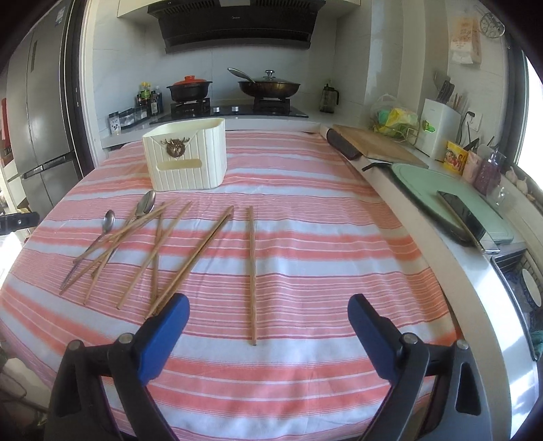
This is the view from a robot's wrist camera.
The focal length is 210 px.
Depth check: is the cloth @ column 305, row 237 in front of the lone chopstick @ column 252, row 275 from the camera's point of view?
(1) No (2) Yes

1

Pick the nearer of the spot at column 184, row 272 and the holder @ column 186, row 159.
(1) the holder @ column 186, row 159 (2) the spot at column 184, row 272

2

Depth reading at the counter @ column 407, row 217?
(1) 21.5 centimeters (2) 42.9 centimeters (3) 15.3 centimeters (4) 30.4 centimeters

4

farther from camera: the spot at column 291, row 355 or the chopsticks @ column 150, row 257?
(1) the chopsticks @ column 150, row 257 (2) the spot at column 291, row 355

1

